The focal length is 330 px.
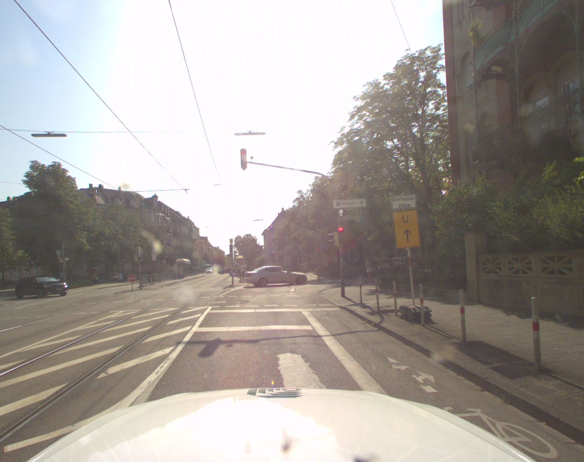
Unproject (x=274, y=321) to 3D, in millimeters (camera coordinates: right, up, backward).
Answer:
(-529, -2438, -8711)

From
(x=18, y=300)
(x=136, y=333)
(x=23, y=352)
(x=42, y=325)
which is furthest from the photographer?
(x=18, y=300)

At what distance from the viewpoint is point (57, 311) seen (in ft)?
44.5

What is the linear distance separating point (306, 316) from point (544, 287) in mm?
5710

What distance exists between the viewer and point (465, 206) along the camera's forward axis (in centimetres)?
1027

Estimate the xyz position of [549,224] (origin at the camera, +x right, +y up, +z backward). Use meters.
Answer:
(5.63, 0.09, -7.75)

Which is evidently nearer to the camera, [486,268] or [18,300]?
[486,268]

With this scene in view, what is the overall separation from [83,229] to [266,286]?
94.4ft

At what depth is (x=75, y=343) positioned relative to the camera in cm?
642

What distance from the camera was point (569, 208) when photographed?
7.39 metres

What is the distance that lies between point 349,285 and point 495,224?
13.4 m

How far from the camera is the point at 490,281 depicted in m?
9.25

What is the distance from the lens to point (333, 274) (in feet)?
105

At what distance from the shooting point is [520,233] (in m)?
8.11

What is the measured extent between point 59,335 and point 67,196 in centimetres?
3365

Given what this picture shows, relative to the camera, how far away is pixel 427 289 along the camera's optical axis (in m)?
12.2

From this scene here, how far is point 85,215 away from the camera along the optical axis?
1368 inches

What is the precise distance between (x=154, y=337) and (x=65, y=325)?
4463mm

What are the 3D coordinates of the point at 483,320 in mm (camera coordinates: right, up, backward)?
(4116, -1947, -7320)

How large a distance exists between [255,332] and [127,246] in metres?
47.7

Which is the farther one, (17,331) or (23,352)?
(17,331)

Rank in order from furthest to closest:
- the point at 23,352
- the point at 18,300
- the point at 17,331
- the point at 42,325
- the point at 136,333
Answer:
1. the point at 18,300
2. the point at 42,325
3. the point at 17,331
4. the point at 136,333
5. the point at 23,352

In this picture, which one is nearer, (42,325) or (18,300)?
(42,325)
